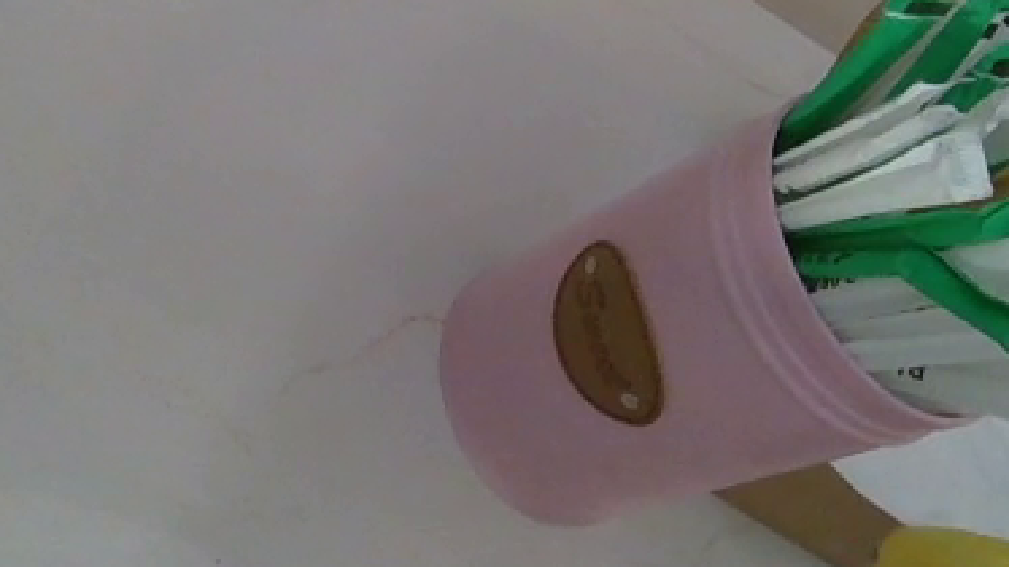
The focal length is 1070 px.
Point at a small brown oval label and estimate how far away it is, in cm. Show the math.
Position in the image: (605, 341)
Edge pixels: (577, 260), (631, 421)
Size in pixels = √((631 − 577)² + (421 − 260)²) = 170 px
Actual size ≈ 5.3 cm
Distance from the camera = focal length × actual size ÷ size in pixels = 1070 × 5.3 ÷ 170 = 33.4 cm
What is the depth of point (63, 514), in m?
0.30
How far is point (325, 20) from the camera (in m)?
0.44
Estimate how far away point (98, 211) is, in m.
0.35
